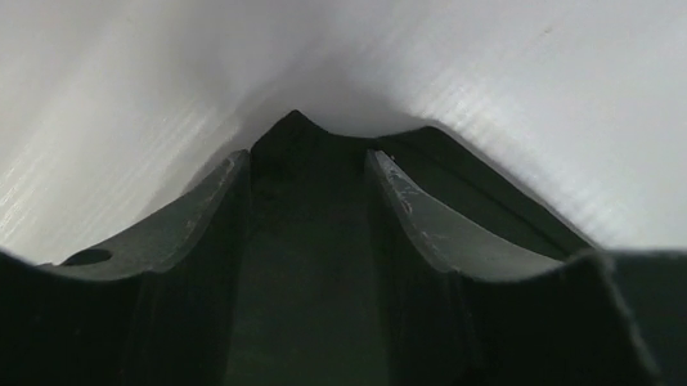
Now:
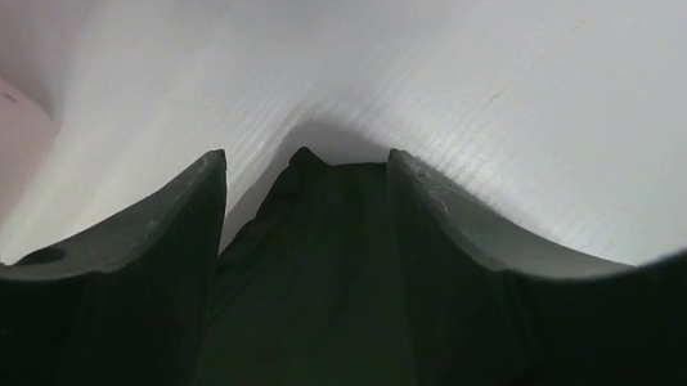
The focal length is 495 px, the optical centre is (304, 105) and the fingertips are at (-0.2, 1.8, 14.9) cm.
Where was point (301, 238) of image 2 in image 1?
[285, 214]
